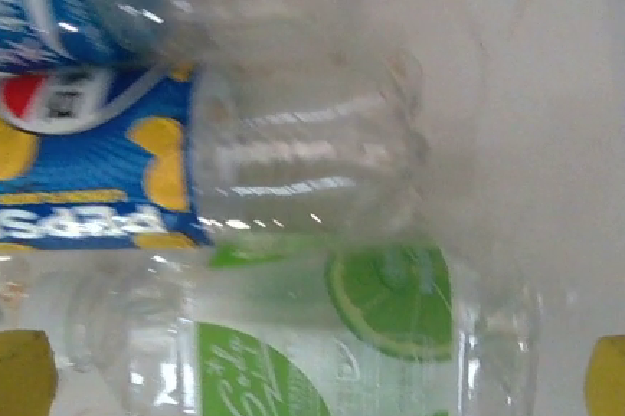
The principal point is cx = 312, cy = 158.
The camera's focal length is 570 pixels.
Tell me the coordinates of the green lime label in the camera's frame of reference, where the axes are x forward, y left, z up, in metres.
(0.157, -0.005, -0.054)
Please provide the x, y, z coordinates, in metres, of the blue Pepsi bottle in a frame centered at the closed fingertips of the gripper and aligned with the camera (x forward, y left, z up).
(0.055, 0.046, 0.032)
